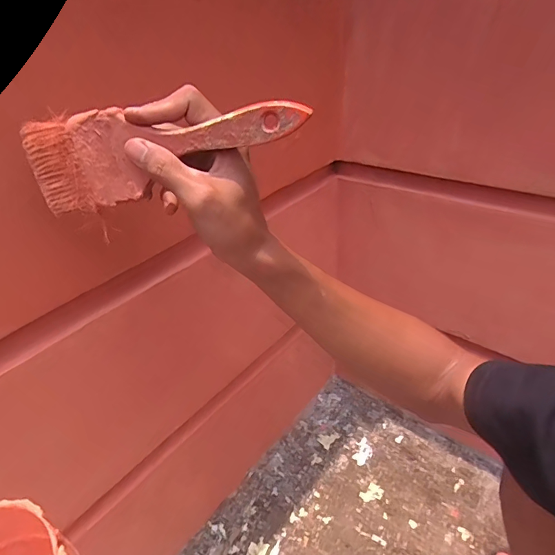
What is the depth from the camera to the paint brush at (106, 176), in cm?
27.8
